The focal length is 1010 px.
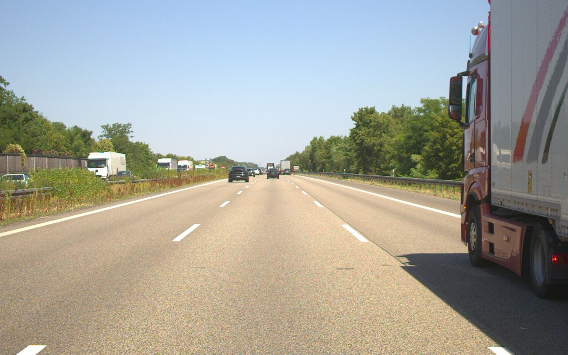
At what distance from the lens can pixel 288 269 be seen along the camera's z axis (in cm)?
1433

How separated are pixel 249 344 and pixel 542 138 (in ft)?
15.4

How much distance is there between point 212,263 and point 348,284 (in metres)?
3.21

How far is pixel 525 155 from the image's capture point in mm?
12154

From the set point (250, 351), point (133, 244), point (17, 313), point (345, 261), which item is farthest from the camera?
point (133, 244)

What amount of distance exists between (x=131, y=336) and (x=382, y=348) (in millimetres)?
2165

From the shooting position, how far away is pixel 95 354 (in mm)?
7848

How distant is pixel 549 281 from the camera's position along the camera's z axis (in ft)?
36.6

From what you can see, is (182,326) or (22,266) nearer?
(182,326)

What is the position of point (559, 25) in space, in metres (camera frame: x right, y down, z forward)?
(2.91, -1.55, 10.62)

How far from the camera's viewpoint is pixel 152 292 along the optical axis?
11.7 metres

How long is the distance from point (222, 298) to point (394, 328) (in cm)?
258

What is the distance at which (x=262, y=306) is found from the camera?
1050 cm

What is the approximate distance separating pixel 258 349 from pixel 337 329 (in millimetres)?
1276

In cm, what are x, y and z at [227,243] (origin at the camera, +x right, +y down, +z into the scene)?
(-101, 129, 1890)

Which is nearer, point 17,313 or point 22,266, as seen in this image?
point 17,313

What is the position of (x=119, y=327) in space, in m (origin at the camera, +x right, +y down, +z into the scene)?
(-1.49, 1.39, 9.29)

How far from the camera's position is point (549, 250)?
11.1m

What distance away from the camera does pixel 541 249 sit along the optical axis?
458 inches

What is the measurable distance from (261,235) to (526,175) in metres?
9.41

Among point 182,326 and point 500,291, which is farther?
point 500,291

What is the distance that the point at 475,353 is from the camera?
8.08 metres

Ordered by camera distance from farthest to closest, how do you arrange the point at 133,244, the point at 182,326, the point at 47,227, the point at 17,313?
the point at 47,227 > the point at 133,244 > the point at 17,313 > the point at 182,326
